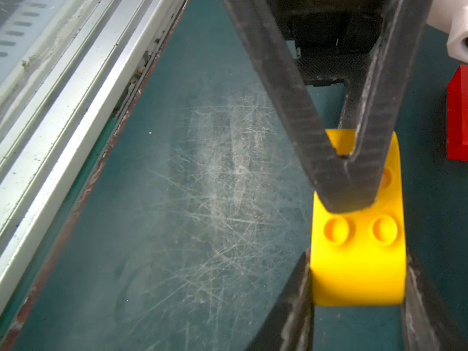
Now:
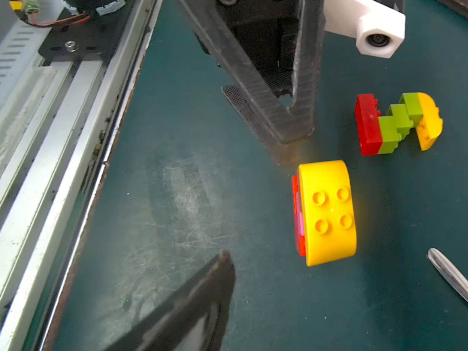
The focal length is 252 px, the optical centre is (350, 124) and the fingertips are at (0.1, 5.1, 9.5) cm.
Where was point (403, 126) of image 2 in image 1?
out of view
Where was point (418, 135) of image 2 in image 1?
out of view
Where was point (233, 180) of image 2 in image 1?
[267, 148]
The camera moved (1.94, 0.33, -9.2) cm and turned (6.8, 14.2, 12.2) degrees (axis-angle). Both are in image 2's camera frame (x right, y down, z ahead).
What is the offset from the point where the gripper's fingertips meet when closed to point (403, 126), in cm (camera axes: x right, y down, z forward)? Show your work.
In image 1: out of view, so can't triangulate
Depth ≈ 29.9 cm
Right of the camera = (x - centre x) × depth / focal length = (403 - 350) × 29.9 / 252 = 6.3 cm
Down from the camera = (y - centre y) × depth / focal length = (126 - 124) × 29.9 / 252 = 0.2 cm
From the fingertips = (right, down, depth) - fingertips = (6.3, 0.2, 29.9) - (0.1, 5.1, 9.5) = (6.2, -4.9, 20.4) cm
Between the fingers? no
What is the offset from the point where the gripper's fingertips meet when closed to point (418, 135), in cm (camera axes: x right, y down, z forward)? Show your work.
In image 1: out of view, so can't triangulate
Depth ≈ 32.6 cm
Right of the camera = (x - centre x) × depth / focal length = (418 - 350) × 32.6 / 252 = 8.8 cm
Down from the camera = (y - centre y) × depth / focal length = (135 - 124) × 32.6 / 252 = 1.4 cm
From the fingertips = (right, down, depth) - fingertips = (8.8, 1.4, 32.6) - (0.1, 5.1, 9.5) = (8.7, -3.7, 23.1) cm
Between the fingers? no
